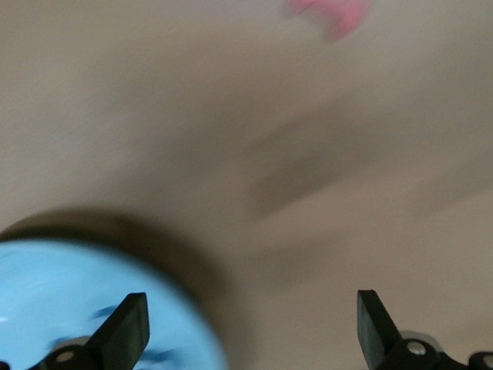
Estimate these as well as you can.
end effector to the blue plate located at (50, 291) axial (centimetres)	5.3
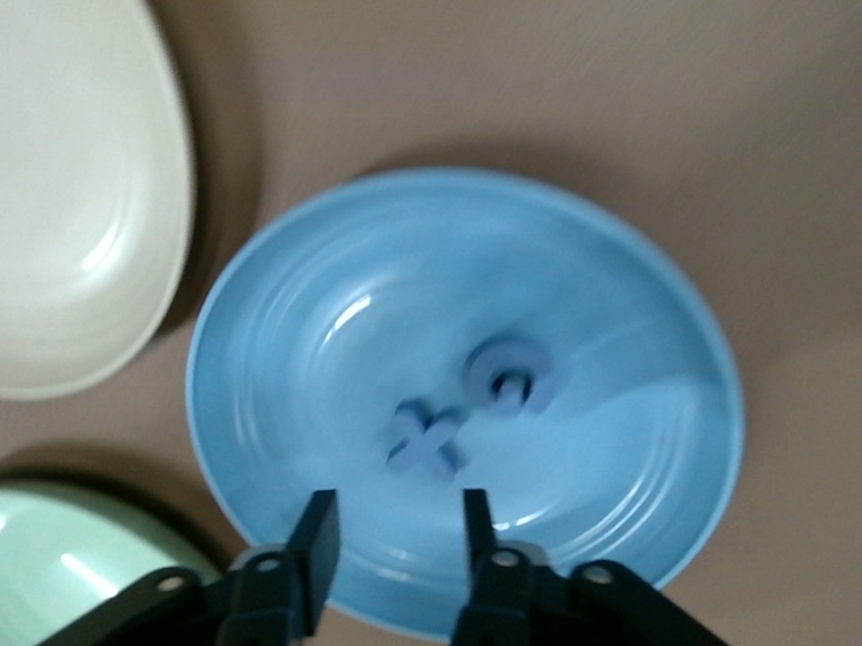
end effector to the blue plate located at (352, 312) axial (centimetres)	3.5
